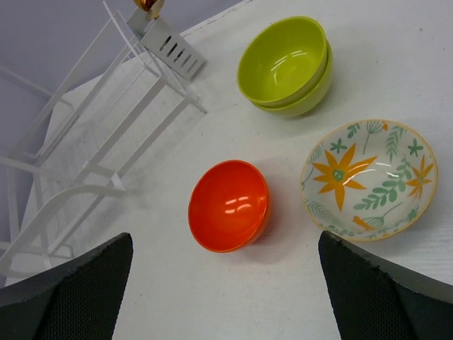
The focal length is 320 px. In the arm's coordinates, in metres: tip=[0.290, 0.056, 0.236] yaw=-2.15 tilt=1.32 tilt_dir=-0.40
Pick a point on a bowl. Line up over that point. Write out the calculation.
Bowl: at (370, 175)
Where the gripper would land: (353, 278)
Error right in the image ≈ 0.035 m
Error up in the image ≈ 0.102 m
Image right, in the arm's axes = (cos(yaw), sin(yaw)) = (cos(-2.15), sin(-2.15)) = (-0.547, -0.837)
Image up, in the arm's axes = (-sin(yaw), cos(yaw)) = (0.837, -0.547)
Move = error right × image right + error up × image up = 0.035 × (-0.547, -0.837) + 0.102 × (0.837, -0.547) = (0.066, -0.085) m
Target = tip + move = (0.290, 0.056) + (0.066, -0.085) = (0.356, -0.029) m
Distance to move = √(0.066² + (-0.085)²) = 0.108 m
Already lined up (within 0.02 m)? 0.108 ≥ 0.02, so no
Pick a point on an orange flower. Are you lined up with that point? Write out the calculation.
Orange flower: at (338, 175)
Where the gripper would land: (353, 278)
Error right in the image ≈ 0.004 m
Error up in the image ≈ 0.108 m
Image right, in the arm's axes = (cos(yaw), sin(yaw)) = (cos(-2.15), sin(-2.15)) = (-0.547, -0.837)
Image up, in the arm's axes = (-sin(yaw), cos(yaw)) = (0.837, -0.547)
Move = error right × image right + error up × image up = 0.004 × (-0.547, -0.837) + 0.108 × (0.837, -0.547) = (0.088, -0.062) m
Target = tip + move = (0.290, 0.056) + (0.088, -0.062) = (0.378, -0.006) m
Distance to move = √(0.088² + (-0.062)²) = 0.108 m
Lined up (within 0.02 m)? 0.108 ≥ 0.02, so no
